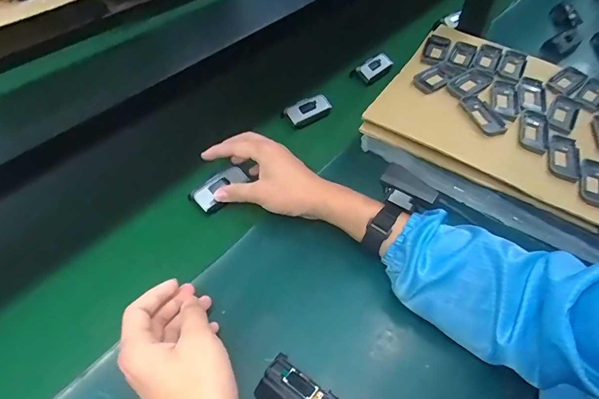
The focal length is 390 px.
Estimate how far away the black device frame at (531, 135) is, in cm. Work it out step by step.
Edge pixels: (533, 111), (533, 152)
Real size ≈ 5.6 cm
Size in pixels = 152 - 111 = 41 px
Distance = focal length · real size / size in pixels = 390 · 5.6 / 41 = 53.3 cm
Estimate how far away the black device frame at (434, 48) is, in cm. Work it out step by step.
Edge pixels: (439, 36), (429, 64)
Real size ≈ 4.8 cm
Size in pixels = √((439 - 429)² + (64 - 36)²) = 30 px
Distance = focal length · real size / size in pixels = 390 · 4.8 / 30 = 62.4 cm
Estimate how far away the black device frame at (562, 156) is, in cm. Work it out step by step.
Edge pixels: (563, 136), (563, 179)
Real size ≈ 5.5 cm
Size in pixels = 179 - 136 = 43 px
Distance = focal length · real size / size in pixels = 390 · 5.5 / 43 = 49.9 cm
